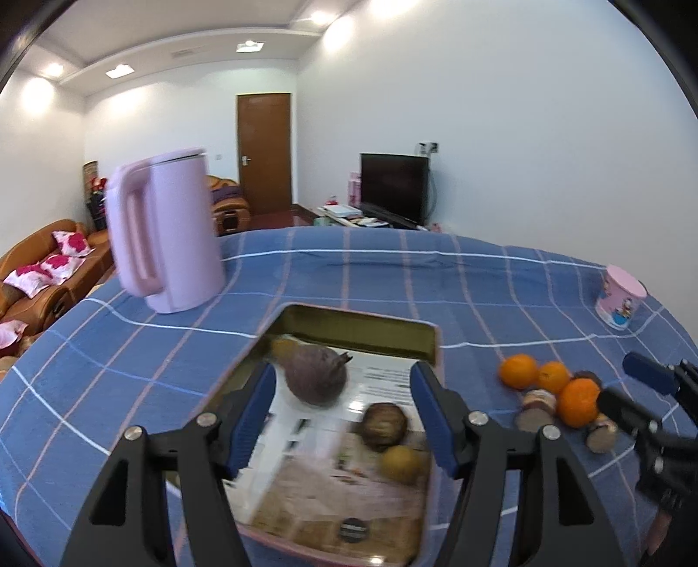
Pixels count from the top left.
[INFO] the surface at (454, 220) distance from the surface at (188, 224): 155 cm
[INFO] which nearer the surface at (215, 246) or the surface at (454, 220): the surface at (215, 246)
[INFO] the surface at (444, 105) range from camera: 125 cm
